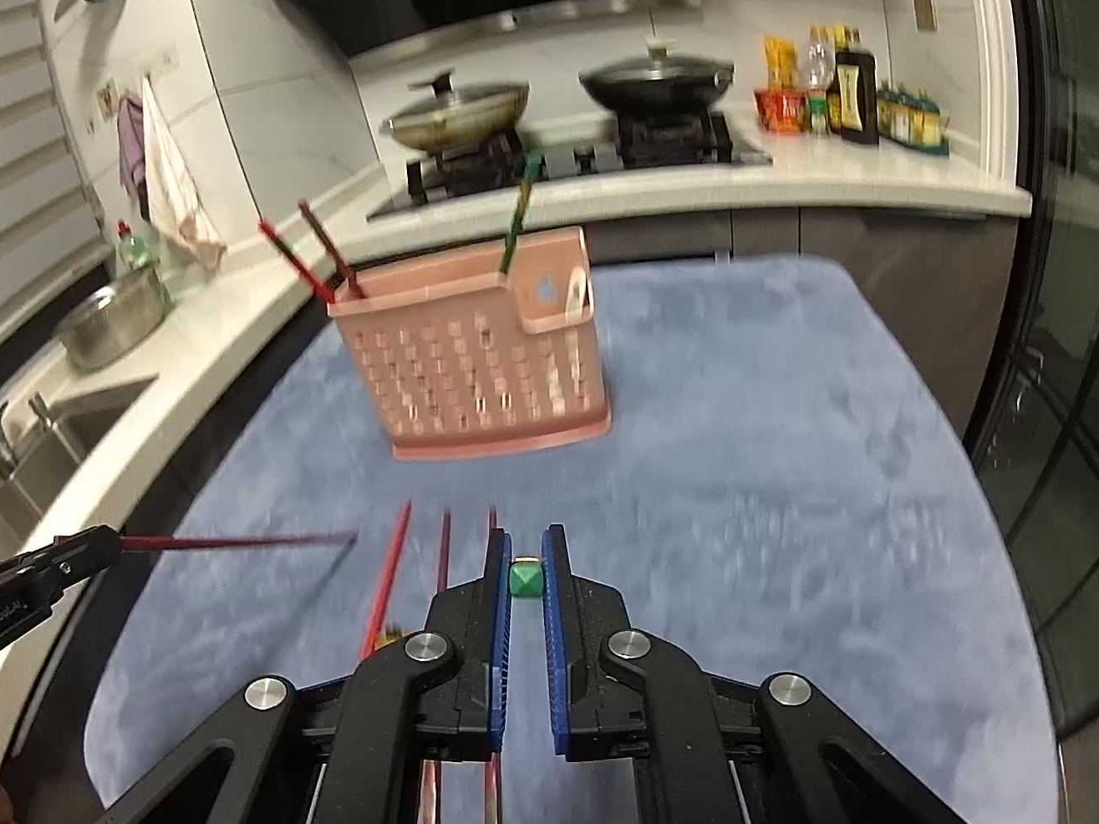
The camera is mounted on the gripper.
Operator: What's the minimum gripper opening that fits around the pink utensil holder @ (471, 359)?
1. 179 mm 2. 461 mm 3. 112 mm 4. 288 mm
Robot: 1
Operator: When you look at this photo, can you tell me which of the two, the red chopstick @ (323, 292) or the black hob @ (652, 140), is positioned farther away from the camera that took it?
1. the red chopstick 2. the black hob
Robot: 2
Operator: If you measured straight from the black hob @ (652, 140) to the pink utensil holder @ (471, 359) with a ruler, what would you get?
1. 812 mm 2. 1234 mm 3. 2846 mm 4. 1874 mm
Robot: 1
